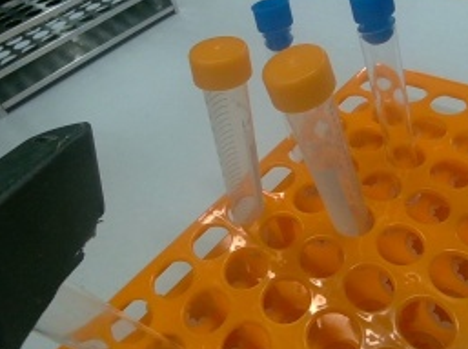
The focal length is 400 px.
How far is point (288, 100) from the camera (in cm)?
11.6
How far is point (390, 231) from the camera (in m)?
0.164
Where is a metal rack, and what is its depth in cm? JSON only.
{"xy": [17, 48], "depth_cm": 41.3}
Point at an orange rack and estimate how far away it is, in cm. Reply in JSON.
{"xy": [274, 288], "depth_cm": 15.8}
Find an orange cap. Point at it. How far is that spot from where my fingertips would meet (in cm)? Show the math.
Where the fingertips would meet: at (298, 161), depth ≈ 11.2 cm
Orange cap: at (297, 75), depth ≈ 11.3 cm
Ahead = object depth - fingertip depth = 11.3 - 11.2 = 0.1 cm
Right of the fingertips ≈ 0.0 cm
Down from the fingertips ≈ -2.4 cm
Straight-line distance = sqrt(ahead^2 + right^2 + down^2) = sqrt(0.1^2 + 0.0^2 + (-2.4)^2) = 2.4 cm
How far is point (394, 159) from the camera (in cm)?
18.8
